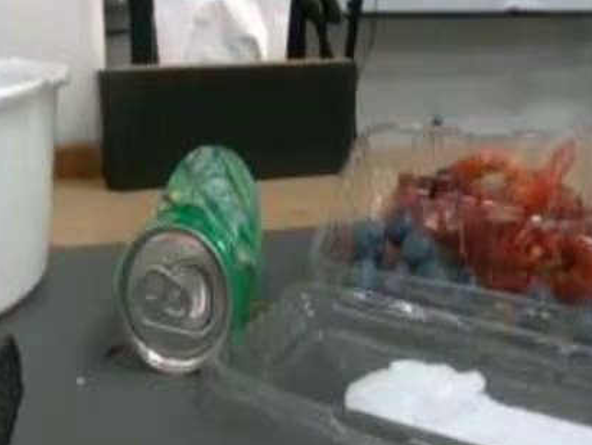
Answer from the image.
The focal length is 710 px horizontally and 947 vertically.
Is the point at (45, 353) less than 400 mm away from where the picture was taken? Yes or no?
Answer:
Yes.
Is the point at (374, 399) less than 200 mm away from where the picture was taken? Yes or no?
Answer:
No.
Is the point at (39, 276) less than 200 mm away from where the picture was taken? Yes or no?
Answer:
No.
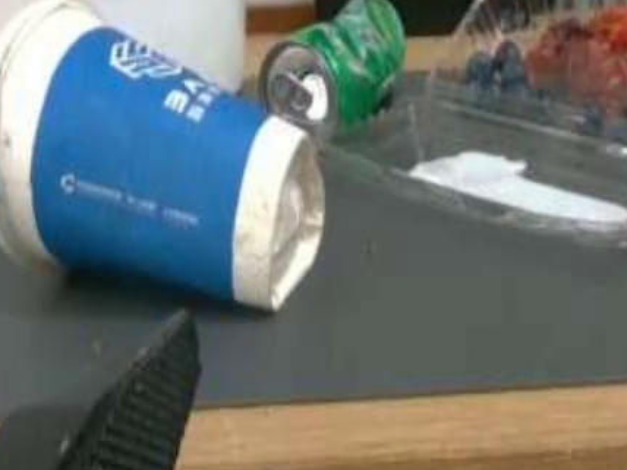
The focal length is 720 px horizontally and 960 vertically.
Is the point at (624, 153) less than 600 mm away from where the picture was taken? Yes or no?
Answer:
Yes.
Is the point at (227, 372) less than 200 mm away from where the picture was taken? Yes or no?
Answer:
No.
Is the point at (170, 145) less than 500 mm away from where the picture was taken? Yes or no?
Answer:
Yes.
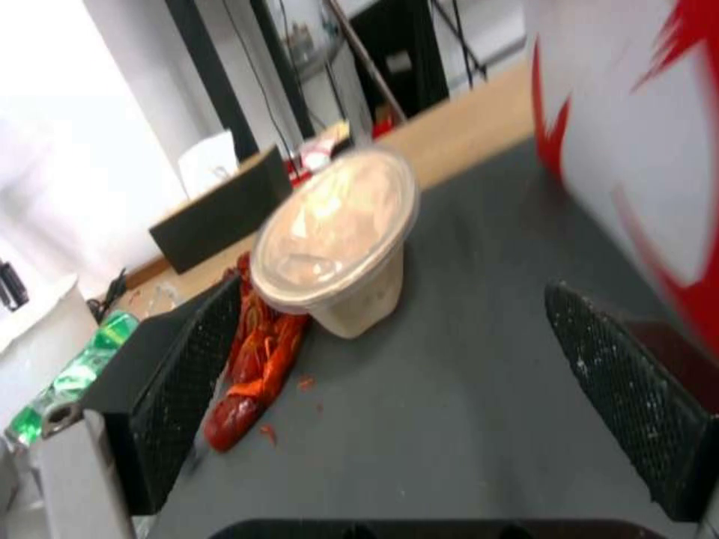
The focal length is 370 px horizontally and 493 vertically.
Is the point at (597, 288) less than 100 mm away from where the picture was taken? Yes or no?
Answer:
No.
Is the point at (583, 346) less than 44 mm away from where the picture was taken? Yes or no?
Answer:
No.
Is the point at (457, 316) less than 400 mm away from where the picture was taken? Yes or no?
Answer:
Yes.
